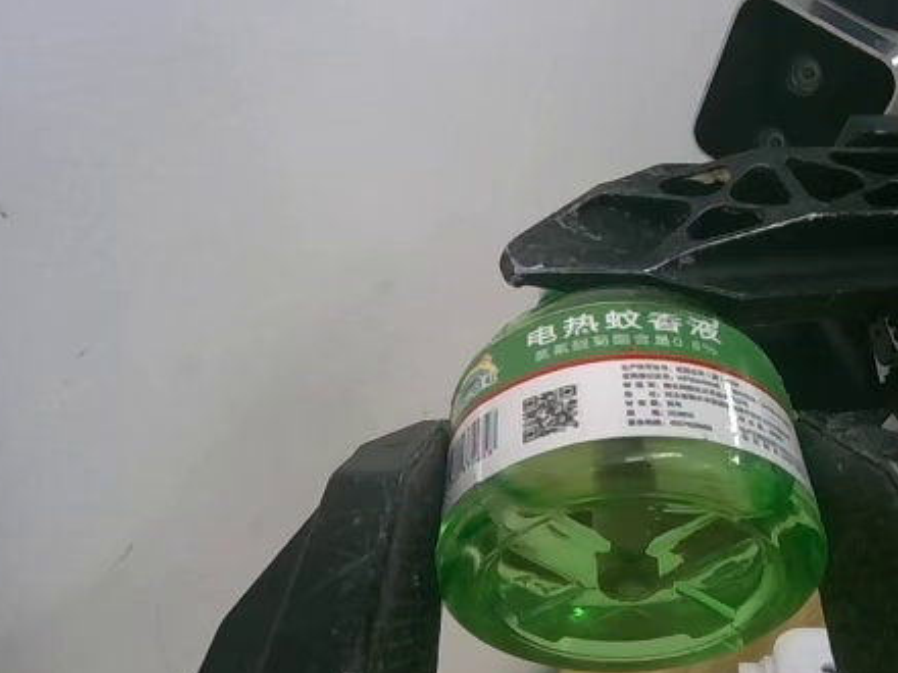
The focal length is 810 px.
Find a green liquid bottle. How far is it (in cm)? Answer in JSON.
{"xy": [625, 500], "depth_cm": 7.6}
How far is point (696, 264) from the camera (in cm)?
9.7
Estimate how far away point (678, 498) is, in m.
0.076
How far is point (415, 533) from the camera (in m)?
0.076
